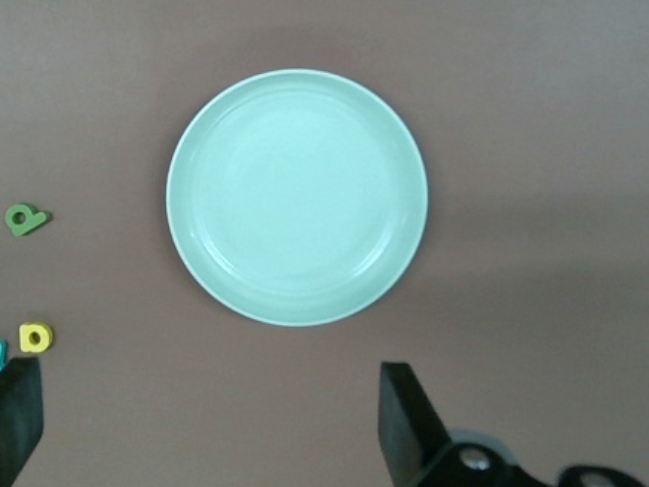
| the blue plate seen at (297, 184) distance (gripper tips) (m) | 0.297 |
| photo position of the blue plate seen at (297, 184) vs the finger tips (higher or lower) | higher |
